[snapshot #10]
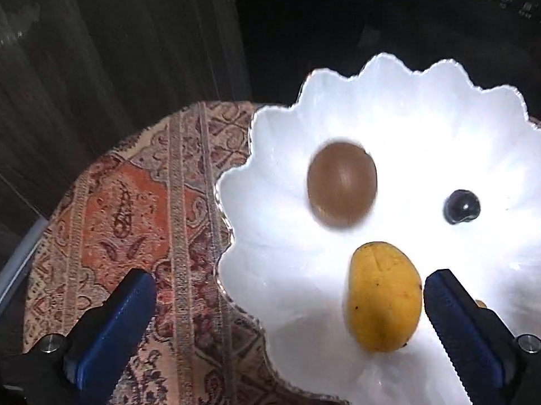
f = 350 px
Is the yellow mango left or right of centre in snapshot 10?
right

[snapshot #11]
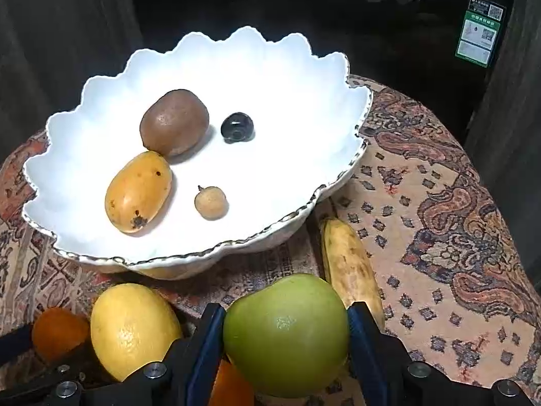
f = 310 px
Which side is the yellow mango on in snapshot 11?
left

